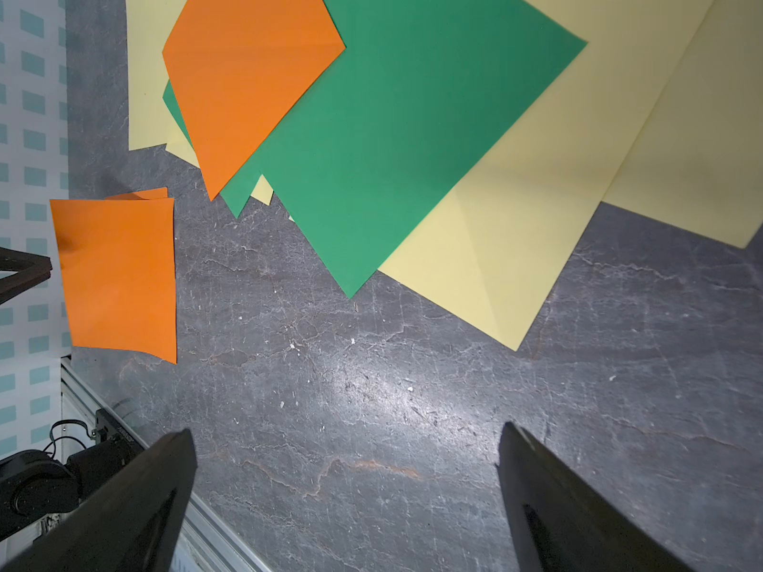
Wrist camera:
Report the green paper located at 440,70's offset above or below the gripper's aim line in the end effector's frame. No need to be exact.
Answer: up by 11 centimetres
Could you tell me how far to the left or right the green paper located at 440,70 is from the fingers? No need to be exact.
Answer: right by 6 centimetres
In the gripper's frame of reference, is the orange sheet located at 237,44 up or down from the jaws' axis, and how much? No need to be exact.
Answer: up by 14 centimetres
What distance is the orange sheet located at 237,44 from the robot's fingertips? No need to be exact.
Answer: 34 centimetres
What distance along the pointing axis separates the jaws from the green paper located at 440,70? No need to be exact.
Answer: 17 centimetres
